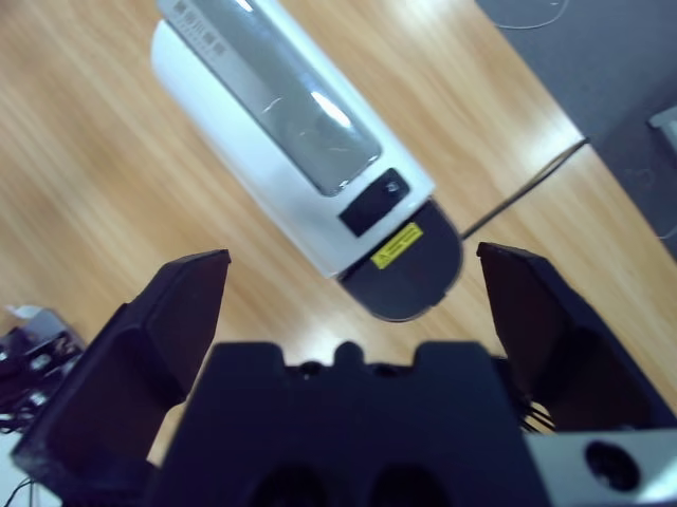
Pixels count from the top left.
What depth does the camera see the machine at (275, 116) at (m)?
Approx. 0.193 m.

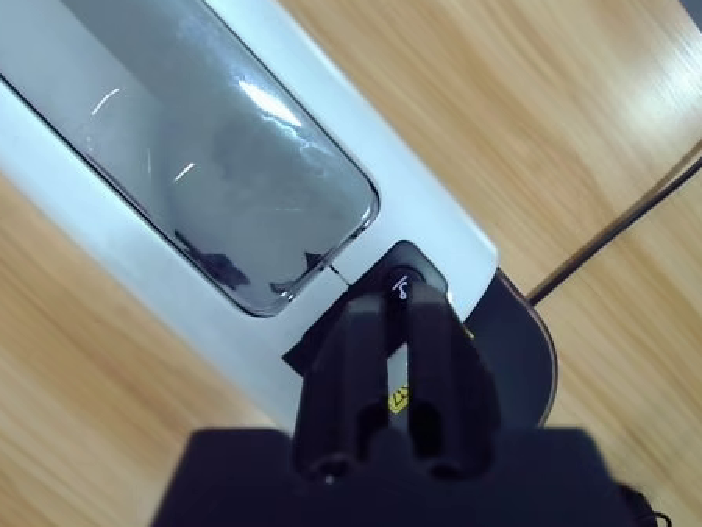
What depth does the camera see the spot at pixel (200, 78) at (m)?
Approx. 0.130 m.

